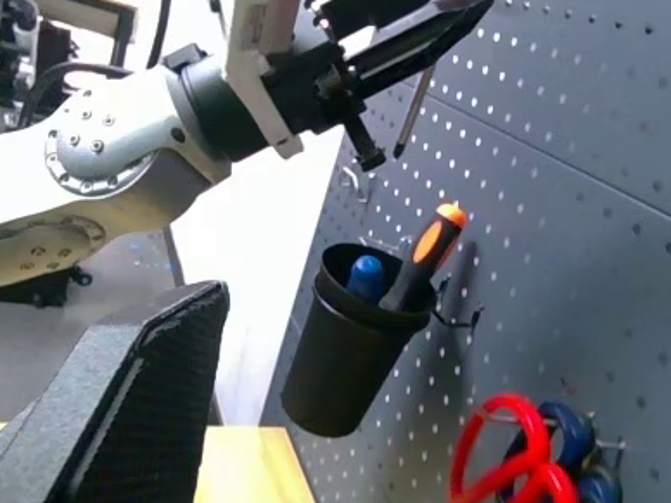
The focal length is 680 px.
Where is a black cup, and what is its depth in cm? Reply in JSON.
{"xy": [353, 341], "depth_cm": 43.6}
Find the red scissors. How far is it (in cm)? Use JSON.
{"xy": [545, 481], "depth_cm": 33.5}
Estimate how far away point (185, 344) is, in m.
0.086
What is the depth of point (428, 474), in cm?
51.2
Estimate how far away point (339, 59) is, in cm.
30.2
